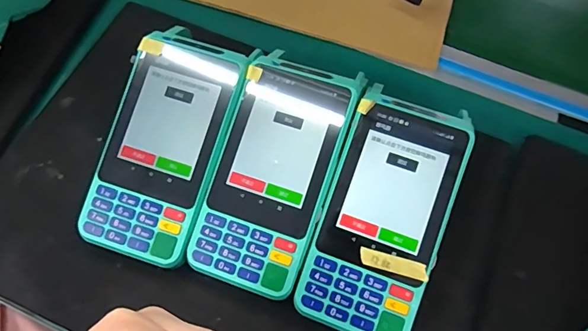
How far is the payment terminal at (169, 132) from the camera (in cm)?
30.0
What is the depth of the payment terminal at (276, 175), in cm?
29.2
